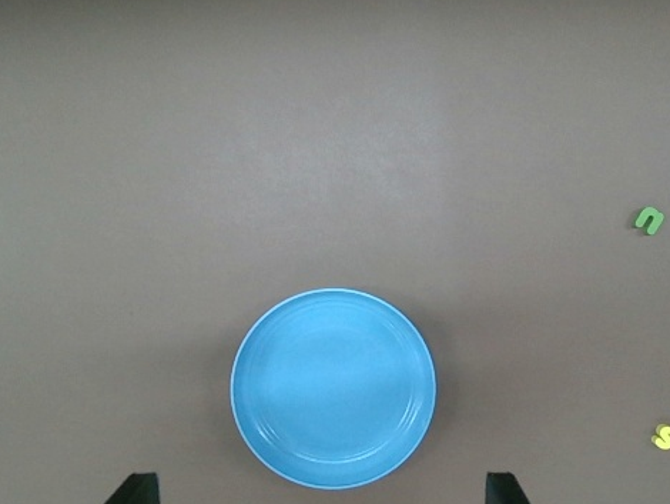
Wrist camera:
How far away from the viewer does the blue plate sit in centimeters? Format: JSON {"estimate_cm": 55.0}
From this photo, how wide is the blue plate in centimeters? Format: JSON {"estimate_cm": 19.7}
